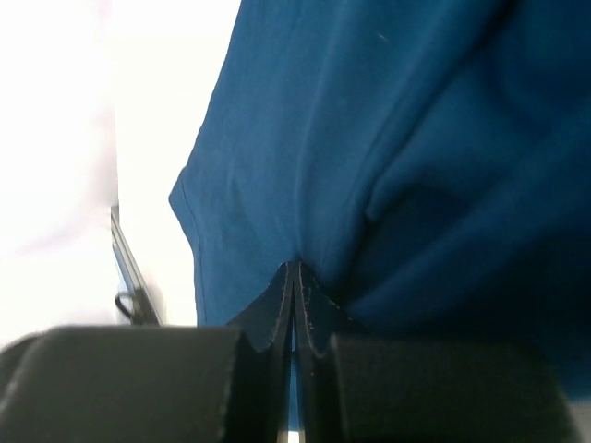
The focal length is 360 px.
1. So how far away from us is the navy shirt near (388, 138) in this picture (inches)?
Its depth is about 4.4 in.
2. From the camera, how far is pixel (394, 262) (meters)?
Depth: 0.114 m.
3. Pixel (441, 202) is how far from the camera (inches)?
4.0 in.
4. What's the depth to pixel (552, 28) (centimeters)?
Pixel (552, 28) sits about 7.8 cm away.
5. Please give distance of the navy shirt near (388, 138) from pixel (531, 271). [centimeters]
I get 5.4 cm.
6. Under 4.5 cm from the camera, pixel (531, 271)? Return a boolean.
False
